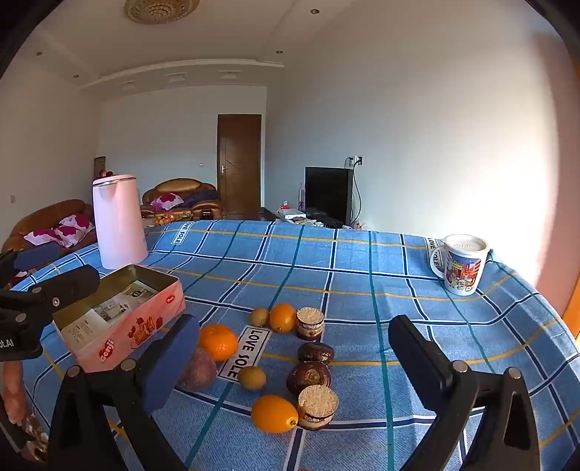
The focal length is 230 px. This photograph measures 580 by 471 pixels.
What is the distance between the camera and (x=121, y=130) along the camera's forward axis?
3.161 metres

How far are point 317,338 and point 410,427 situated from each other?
0.521 feet

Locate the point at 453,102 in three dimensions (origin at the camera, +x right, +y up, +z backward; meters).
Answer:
(0.877, 0.744, -0.839)

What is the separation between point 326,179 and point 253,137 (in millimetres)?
3004

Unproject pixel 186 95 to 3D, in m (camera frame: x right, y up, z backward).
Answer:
(-2.006, 2.768, -3.502)

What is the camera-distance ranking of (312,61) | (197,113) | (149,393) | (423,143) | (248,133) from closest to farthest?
(149,393) < (423,143) < (312,61) < (197,113) < (248,133)

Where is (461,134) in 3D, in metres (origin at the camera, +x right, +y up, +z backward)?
(0.891, 0.553, -0.857)

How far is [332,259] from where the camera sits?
0.462 meters

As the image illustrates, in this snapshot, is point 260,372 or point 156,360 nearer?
point 156,360

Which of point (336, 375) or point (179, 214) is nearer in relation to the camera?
point (336, 375)

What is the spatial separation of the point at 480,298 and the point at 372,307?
231 millimetres

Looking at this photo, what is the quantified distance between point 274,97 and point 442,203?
11.959ft

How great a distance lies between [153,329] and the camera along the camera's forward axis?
24.5cm

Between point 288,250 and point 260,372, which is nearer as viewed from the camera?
point 260,372

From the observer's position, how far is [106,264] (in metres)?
0.420

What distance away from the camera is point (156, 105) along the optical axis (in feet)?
10.908

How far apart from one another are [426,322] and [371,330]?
89mm

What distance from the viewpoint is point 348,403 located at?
0.541 ft

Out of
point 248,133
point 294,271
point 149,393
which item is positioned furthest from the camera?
point 248,133

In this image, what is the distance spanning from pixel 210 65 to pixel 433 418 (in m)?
4.250

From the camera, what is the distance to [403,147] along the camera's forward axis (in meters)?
1.283

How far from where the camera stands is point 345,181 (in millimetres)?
1669

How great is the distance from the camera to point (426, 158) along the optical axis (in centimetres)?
112.5
